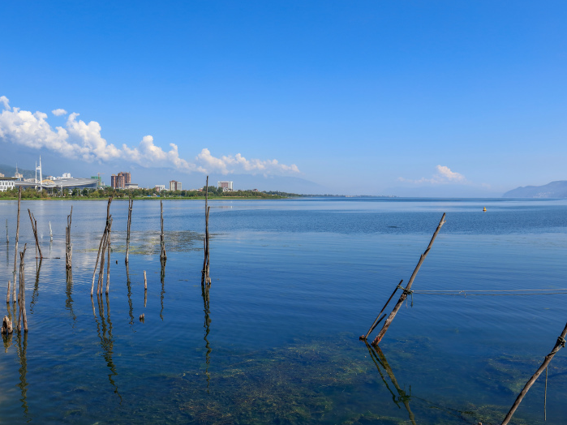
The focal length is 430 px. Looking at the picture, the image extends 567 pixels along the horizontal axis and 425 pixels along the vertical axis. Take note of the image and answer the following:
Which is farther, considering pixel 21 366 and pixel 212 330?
pixel 212 330

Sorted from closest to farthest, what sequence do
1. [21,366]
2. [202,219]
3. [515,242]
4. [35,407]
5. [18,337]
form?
1. [35,407]
2. [21,366]
3. [18,337]
4. [515,242]
5. [202,219]

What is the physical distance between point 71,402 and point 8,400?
1.39 meters

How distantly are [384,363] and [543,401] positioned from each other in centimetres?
378

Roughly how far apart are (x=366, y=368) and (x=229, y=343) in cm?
432

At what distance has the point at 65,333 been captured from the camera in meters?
13.7

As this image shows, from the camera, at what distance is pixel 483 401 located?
33.4 ft

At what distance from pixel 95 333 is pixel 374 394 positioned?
9095mm

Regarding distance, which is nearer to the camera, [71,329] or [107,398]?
[107,398]

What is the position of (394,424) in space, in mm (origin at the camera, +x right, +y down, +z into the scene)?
(2331, 4486, 9110)

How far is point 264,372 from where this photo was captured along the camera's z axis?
11365mm

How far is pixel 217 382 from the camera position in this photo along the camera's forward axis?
420 inches

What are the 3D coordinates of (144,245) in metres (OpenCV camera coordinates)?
(-11.81, 2.83, 36.05)

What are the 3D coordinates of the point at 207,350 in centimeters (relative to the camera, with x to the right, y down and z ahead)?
(-231, 419, 1280)

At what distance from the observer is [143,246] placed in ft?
116

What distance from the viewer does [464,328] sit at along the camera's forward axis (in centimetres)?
1546

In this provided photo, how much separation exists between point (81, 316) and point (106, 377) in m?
5.84

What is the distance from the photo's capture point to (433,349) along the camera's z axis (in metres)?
13.5

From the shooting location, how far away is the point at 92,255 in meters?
29.9

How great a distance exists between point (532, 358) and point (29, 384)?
1363 centimetres

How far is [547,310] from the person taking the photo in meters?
17.9

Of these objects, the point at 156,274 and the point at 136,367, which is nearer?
the point at 136,367

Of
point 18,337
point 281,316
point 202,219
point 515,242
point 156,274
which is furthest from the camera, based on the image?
point 202,219
